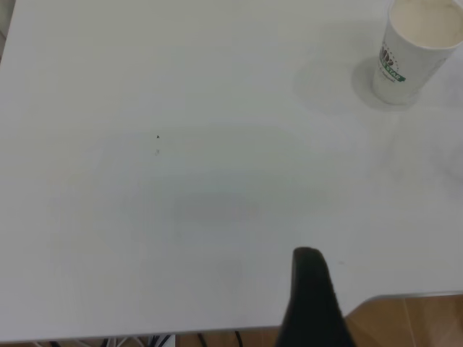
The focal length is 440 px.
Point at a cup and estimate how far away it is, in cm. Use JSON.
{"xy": [414, 49], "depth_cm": 46.8}
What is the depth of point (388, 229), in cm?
50.4
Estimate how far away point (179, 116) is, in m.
0.57
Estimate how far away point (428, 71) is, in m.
0.50
